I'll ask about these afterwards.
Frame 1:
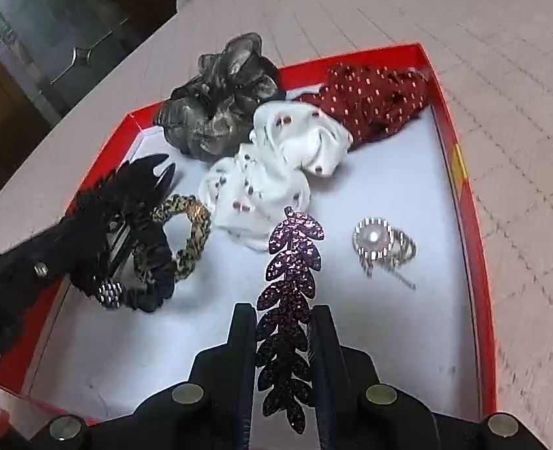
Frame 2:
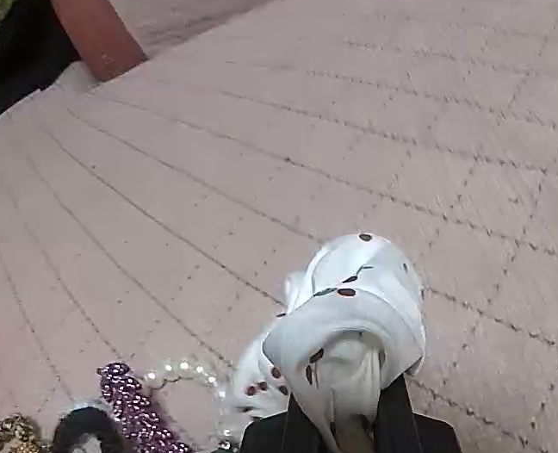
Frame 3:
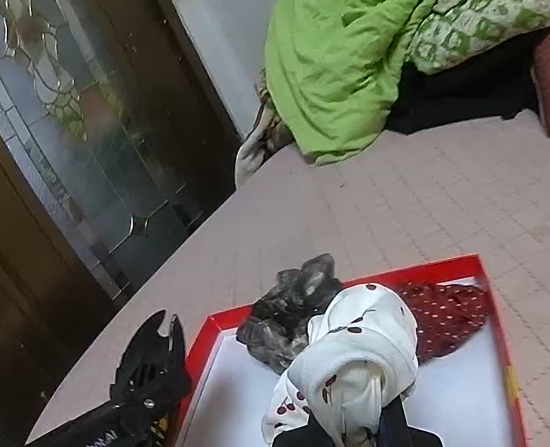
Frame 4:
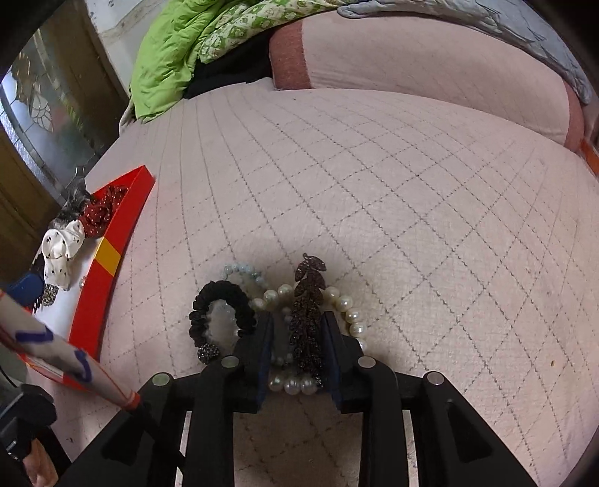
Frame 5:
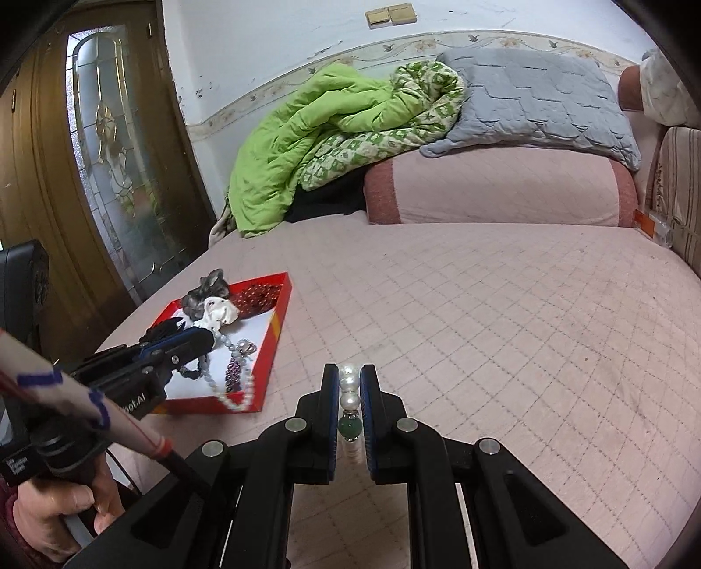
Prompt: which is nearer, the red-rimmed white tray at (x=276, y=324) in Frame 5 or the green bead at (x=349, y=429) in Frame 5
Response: Of the red-rimmed white tray at (x=276, y=324) in Frame 5 and the green bead at (x=349, y=429) in Frame 5, nearest the camera position is the green bead.

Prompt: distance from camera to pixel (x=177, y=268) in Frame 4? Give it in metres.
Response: From where the picture was taken, pixel (x=177, y=268) in Frame 4 is about 0.169 meters away.

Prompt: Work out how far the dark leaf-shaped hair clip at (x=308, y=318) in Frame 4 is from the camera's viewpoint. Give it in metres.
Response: The range from the camera to the dark leaf-shaped hair clip at (x=308, y=318) in Frame 4 is 0.115 meters.

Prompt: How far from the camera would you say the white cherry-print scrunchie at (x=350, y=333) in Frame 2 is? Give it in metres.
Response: The scene depth at the white cherry-print scrunchie at (x=350, y=333) in Frame 2 is 0.100 meters.

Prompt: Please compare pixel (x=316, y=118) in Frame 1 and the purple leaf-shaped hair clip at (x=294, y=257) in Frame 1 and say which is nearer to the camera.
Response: Weighing pixel (x=316, y=118) in Frame 1 against the purple leaf-shaped hair clip at (x=294, y=257) in Frame 1 for camera distance, the nearer is the purple leaf-shaped hair clip at (x=294, y=257) in Frame 1.

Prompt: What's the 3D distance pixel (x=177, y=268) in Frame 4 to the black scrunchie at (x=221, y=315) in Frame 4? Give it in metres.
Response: In the real scene, pixel (x=177, y=268) in Frame 4 and the black scrunchie at (x=221, y=315) in Frame 4 are separated by 0.063 meters, point to point.

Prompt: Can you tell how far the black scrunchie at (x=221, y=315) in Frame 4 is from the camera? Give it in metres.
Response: The distance between the lens and the black scrunchie at (x=221, y=315) in Frame 4 is 0.140 meters.

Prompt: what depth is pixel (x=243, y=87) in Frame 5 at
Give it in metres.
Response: Pixel (x=243, y=87) in Frame 5 lies at roughly 0.837 meters from the camera.

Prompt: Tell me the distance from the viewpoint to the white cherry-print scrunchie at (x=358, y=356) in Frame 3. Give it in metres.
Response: The camera is separated from the white cherry-print scrunchie at (x=358, y=356) in Frame 3 by 0.101 meters.

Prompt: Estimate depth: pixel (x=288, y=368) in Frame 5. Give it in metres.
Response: The estimated depth of pixel (x=288, y=368) in Frame 5 from the camera is 0.299 meters.

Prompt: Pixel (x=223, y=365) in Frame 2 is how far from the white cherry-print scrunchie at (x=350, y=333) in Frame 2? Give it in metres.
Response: Taking depth into account, the white cherry-print scrunchie at (x=350, y=333) in Frame 2 and pixel (x=223, y=365) in Frame 2 are 0.127 meters apart.

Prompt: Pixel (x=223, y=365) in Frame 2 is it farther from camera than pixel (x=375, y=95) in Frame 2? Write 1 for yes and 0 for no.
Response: 0

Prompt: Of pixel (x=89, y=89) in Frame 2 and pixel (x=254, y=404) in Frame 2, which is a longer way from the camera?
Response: Of pixel (x=89, y=89) in Frame 2 and pixel (x=254, y=404) in Frame 2, the one sitting further away is pixel (x=89, y=89) in Frame 2.

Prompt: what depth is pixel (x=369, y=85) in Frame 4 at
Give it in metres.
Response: Along the camera's viewing axis, pixel (x=369, y=85) in Frame 4 is 0.340 meters out.

